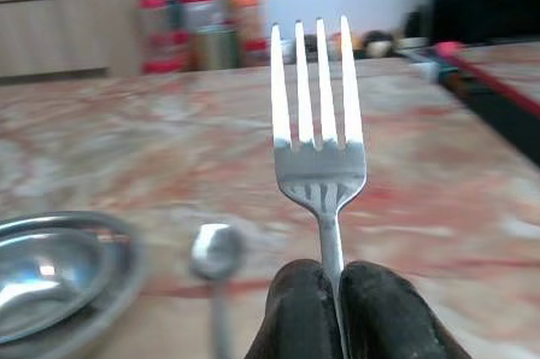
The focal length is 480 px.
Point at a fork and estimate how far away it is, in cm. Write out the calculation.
Position in the image: (326, 176)
Opposite edges: (274, 166), (364, 157)
Span in pixels = √((364 − 274)² + (166 − 157)²) = 90 px
Physical span ≈ 2.3 cm
Depth = focal length × physical span / span in pixels = 480 × 2.3 / 90 = 12.3 cm
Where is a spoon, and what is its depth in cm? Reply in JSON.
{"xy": [218, 246], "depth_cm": 40.3}
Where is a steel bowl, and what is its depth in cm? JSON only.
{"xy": [12, 286], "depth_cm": 33.8}
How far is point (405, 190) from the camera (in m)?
0.473
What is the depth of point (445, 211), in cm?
43.3
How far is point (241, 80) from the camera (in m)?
0.918
